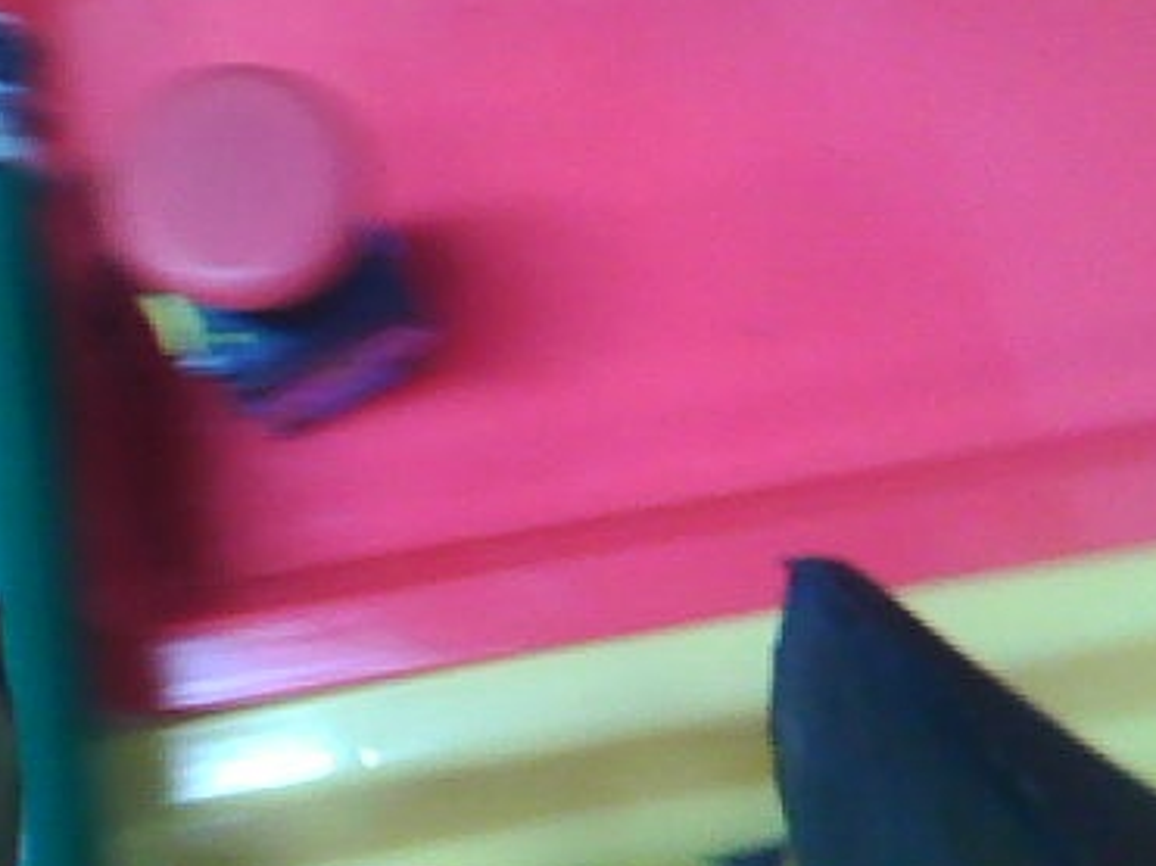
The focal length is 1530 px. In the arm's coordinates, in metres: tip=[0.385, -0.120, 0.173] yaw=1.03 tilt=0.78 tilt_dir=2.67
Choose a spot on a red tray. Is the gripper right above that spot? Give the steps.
Red tray: pixel (792, 32)
Spot straight below the gripper: (477, 836)
Gap right in the image ≈ 0.068 m
Gap up in the image ≈ 0.151 m
Image right, in the arm's axes = (cos(yaw), sin(yaw)) = (cos(1.03), sin(1.03)) = (0.515, 0.857)
Image up, in the arm's axes = (-sin(yaw), cos(yaw)) = (-0.857, 0.515)
Move = gap right × image right + gap up × image up = 0.068 × (0.515, 0.857) + 0.151 × (-0.857, 0.515) = (-0.094, 0.136) m
Goal = tip + move = (0.385, -0.120) + (-0.094, 0.136) = (0.291, 0.016) m
Distance to move = √((-0.094)² + 0.136²) = 0.165 m
Lined up (within 0.02 m)? 0.165 ≥ 0.02, so no
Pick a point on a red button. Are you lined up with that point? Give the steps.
Red button: pixel (257, 232)
Spot straight below the gripper: (477, 836)
Gap right in the image ≈ -0.027 m
Gap up in the image ≈ 0.076 m
Image right, in the arm's axes = (cos(yaw), sin(yaw)) = (cos(1.03), sin(1.03)) = (0.515, 0.857)
Image up, in the arm's axes = (-sin(yaw), cos(yaw)) = (-0.857, 0.515)
Move = gap right × image right + gap up × image up = -0.027 × (0.515, 0.857) + 0.076 × (-0.857, 0.515) = (-0.079, 0.016) m
Goal = tip + move = (0.385, -0.120) + (-0.079, 0.016) = (0.306, -0.104) m
Distance to move = √((-0.079)² + 0.016²) = 0.081 m
Lined up (within 0.02 m)? 0.081 ≥ 0.02, so no
